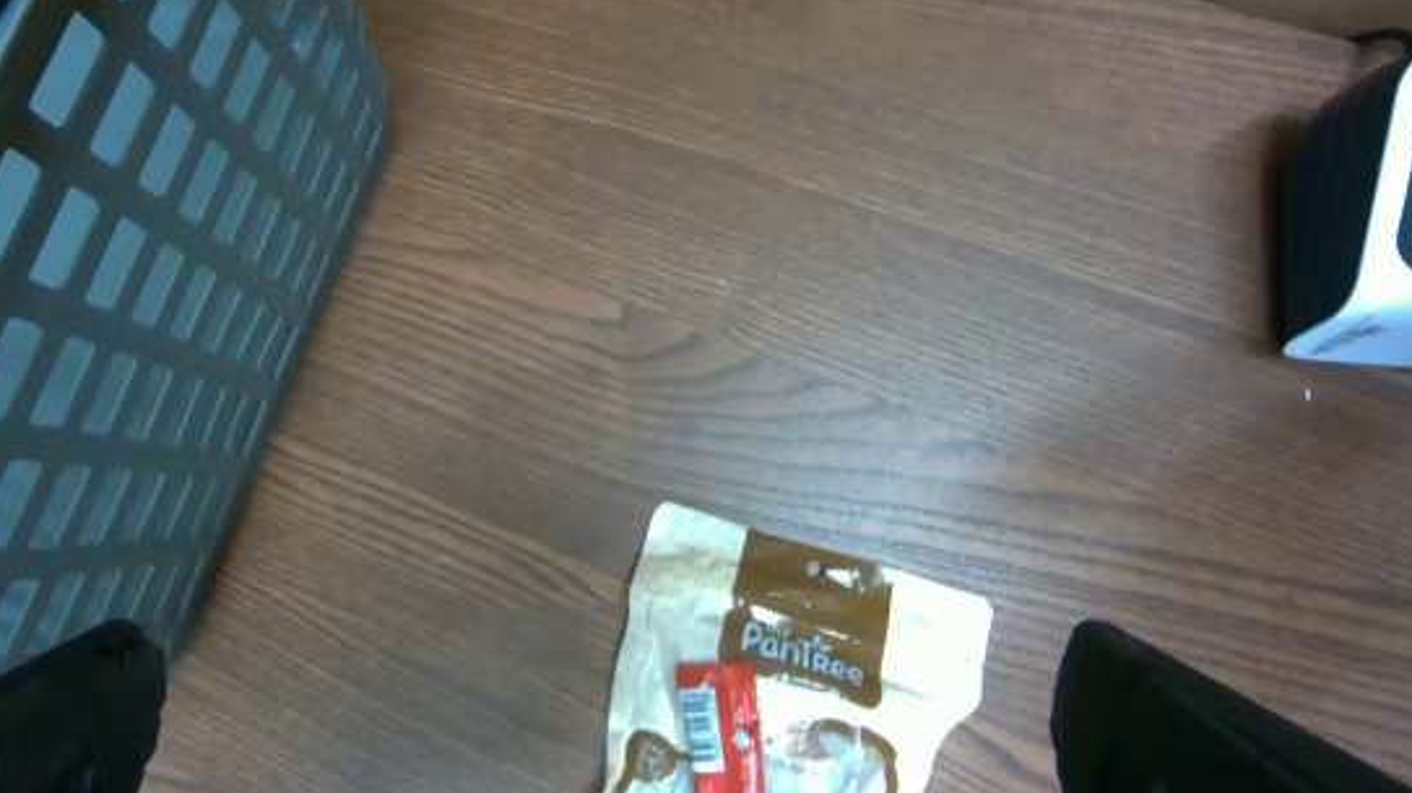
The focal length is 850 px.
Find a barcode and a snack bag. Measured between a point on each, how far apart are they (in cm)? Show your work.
Barcode: pixel (698, 698), depth ≈ 35.8 cm
Snack bag: pixel (802, 653), depth ≈ 36.2 cm
Difference across the image ≈ 4.8 cm
Depth difference = 36.2 − 35.8 = 0.4 cm
Straight-line distance = √(difference across the image² + depth difference²) = √(4.8² + 0.4²) = 4.8 cm
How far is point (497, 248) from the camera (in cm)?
43.0
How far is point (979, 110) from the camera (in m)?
0.425
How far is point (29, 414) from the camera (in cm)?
22.3
